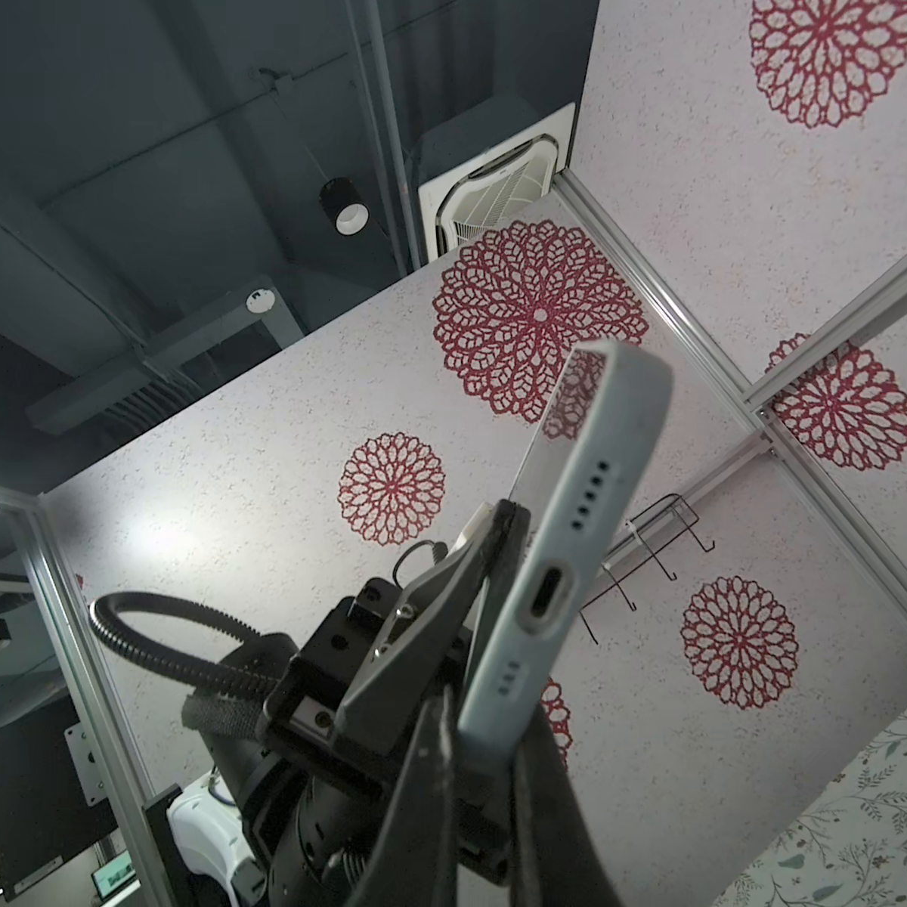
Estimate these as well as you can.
### what depth is the pale blue-grey phone case located at x=583, y=503 at
The estimated depth of the pale blue-grey phone case located at x=583, y=503 from the camera is 0.079 meters.

### How big is the sideways gap from the hand to the pale blue-grey phone case located at x=583, y=503, and which way?
The lateral move that lines the hand up with the pale blue-grey phone case located at x=583, y=503 is 0.016 meters to the right.

